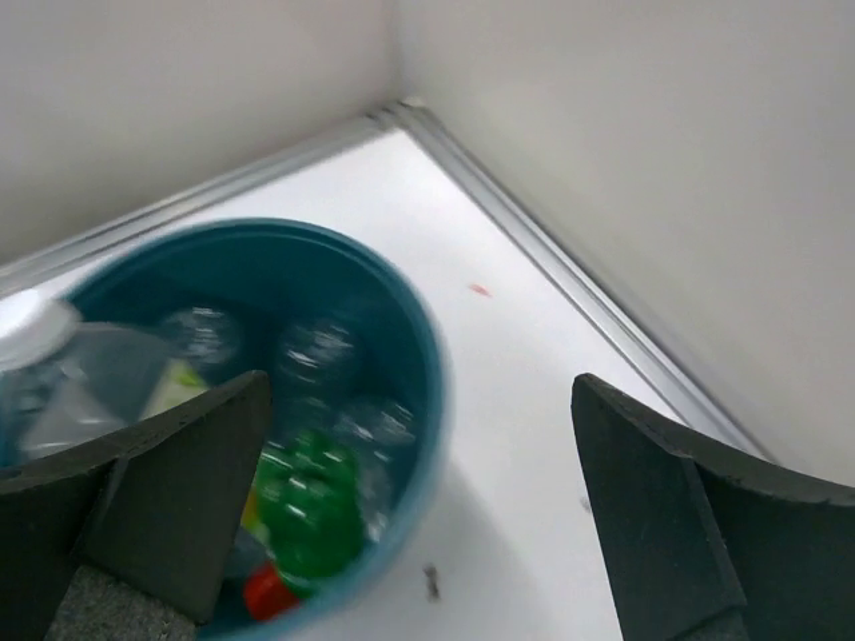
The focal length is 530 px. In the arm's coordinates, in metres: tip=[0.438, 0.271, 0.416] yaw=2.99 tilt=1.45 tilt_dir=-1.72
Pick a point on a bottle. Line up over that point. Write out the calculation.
Bottle: at (78, 381)
Where the gripper would land: (421, 502)
Error right in the image ≈ -0.170 m
Error up in the image ≈ 0.045 m
Image right, in the arm's axes = (cos(yaw), sin(yaw)) = (cos(2.99), sin(2.99)) = (-0.989, 0.151)
Image up, in the arm's axes = (-sin(yaw), cos(yaw)) = (-0.151, -0.989)
Move = error right × image right + error up × image up = -0.170 × (-0.989, 0.151) + 0.045 × (-0.151, -0.989) = (0.161, -0.070) m
Goal = tip + move = (0.438, 0.271) + (0.161, -0.070) = (0.599, 0.201) m
Length of the move = √(0.161² + (-0.070)²) = 0.176 m
Lined up before the move (within 0.02 m)? 0.176 ≥ 0.02, so no
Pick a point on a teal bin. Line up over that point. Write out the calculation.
Teal bin: at (274, 273)
Where the gripper would land: (421, 502)
Error right in the image ≈ -0.109 m
Error up in the image ≈ 0.163 m
Image right, in the arm's axes = (cos(yaw), sin(yaw)) = (cos(2.99), sin(2.99)) = (-0.989, 0.151)
Image up, in the arm's axes = (-sin(yaw), cos(yaw)) = (-0.151, -0.989)
Move = error right × image right + error up × image up = -0.109 × (-0.989, 0.151) + 0.163 × (-0.151, -0.989) = (0.083, -0.178) m
Goal = tip + move = (0.438, 0.271) + (0.083, -0.178) = (0.521, 0.093) m
Length of the move = √(0.083² + (-0.178)²) = 0.196 m
Lined up before the move (within 0.02 m)? 0.196 ≥ 0.02, so no
